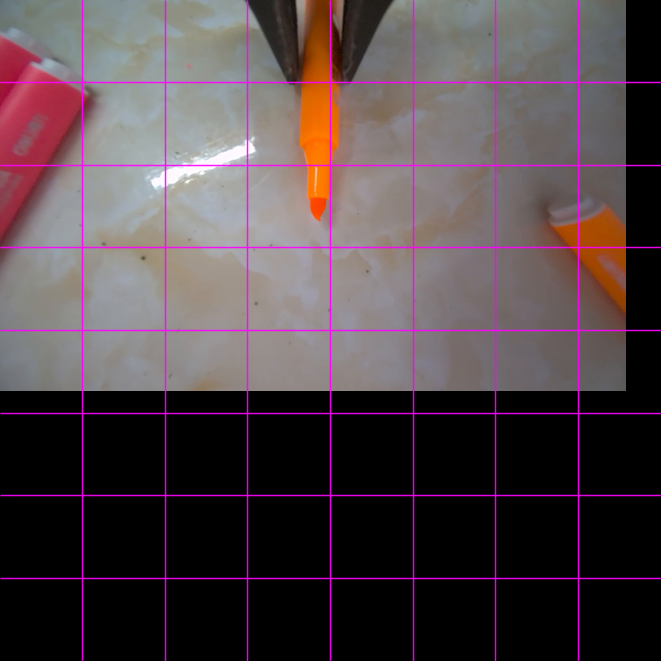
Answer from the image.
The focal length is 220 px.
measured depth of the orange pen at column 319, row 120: 3.1 inches
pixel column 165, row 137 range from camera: 3.6 inches
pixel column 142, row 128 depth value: 3.6 inches
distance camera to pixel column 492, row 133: 3.7 inches
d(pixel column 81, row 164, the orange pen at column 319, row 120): 3.8 inches
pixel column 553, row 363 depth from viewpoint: 3.1 inches
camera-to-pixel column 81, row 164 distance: 3.4 inches
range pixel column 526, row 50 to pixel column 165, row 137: 6.5 inches
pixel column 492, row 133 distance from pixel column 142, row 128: 5.8 inches
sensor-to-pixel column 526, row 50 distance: 4.0 inches
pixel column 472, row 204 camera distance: 3.5 inches
